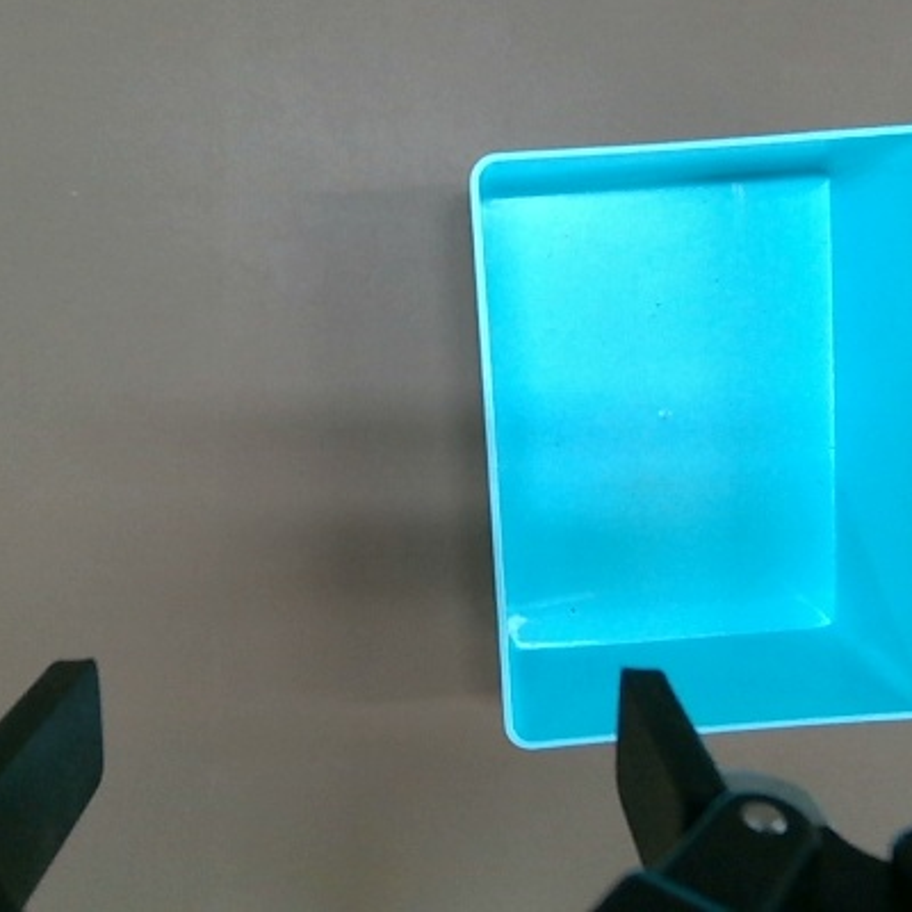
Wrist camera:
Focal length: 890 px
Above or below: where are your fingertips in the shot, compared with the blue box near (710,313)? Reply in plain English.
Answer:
In the shot, the fingertips are below the blue box near (710,313).
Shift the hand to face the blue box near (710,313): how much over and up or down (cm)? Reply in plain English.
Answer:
19.3 centimetres to the right and 4.9 centimetres up in the gripper's own frame.
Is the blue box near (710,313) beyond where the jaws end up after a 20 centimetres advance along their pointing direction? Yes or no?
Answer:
Yes
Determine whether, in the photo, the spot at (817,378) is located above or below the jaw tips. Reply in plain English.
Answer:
The spot at (817,378) appears above the jaw tips in the photo.
